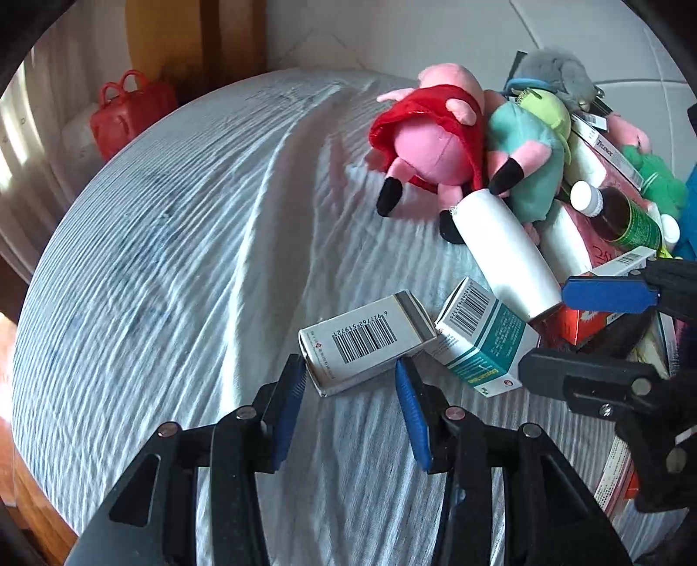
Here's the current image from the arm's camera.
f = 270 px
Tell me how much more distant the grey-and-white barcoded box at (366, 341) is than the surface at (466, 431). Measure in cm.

6.3 centimetres.

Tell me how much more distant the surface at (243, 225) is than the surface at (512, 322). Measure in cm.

6.1 centimetres.

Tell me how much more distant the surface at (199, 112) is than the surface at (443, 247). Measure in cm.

12.0 centimetres.

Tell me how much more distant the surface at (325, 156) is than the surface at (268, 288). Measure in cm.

8.4 centimetres.

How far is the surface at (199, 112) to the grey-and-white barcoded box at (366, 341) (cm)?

45.0 centimetres.

